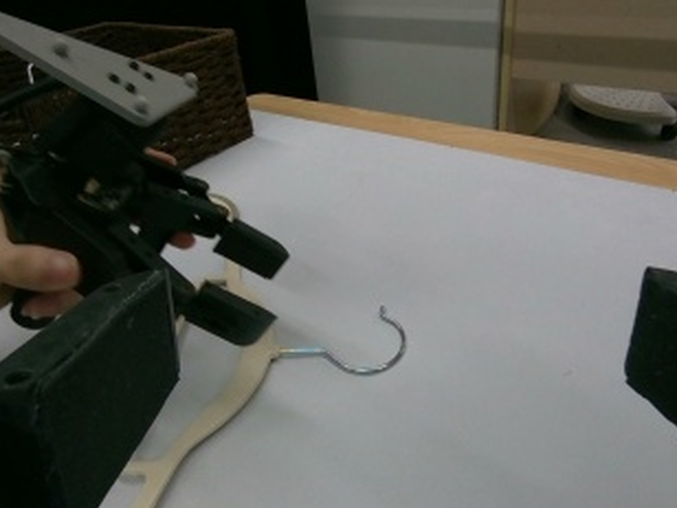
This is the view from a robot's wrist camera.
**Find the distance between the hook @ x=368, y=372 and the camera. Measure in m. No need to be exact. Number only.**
0.27

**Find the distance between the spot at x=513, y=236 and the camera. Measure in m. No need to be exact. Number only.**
0.36

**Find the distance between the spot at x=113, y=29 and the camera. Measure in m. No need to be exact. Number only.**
0.64

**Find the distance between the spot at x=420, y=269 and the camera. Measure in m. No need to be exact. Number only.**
0.34

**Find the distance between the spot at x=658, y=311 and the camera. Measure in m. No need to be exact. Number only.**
0.08

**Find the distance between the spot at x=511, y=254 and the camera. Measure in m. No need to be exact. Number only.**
0.34

